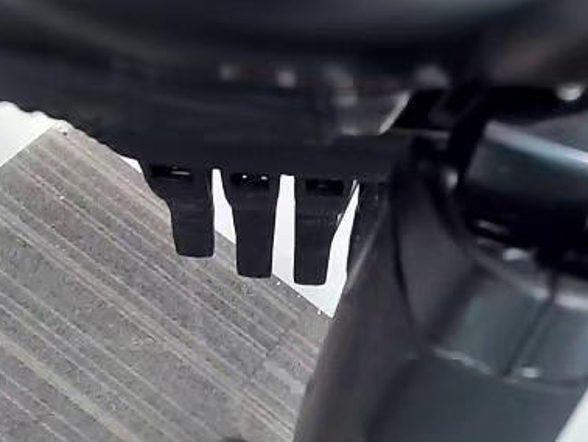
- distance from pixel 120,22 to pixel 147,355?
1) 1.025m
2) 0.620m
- 2)
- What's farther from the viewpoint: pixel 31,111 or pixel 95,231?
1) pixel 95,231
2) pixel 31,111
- 1)
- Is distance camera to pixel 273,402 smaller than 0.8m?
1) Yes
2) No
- 1)
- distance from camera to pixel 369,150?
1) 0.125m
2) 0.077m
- 2)
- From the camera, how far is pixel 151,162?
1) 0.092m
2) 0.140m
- 1)
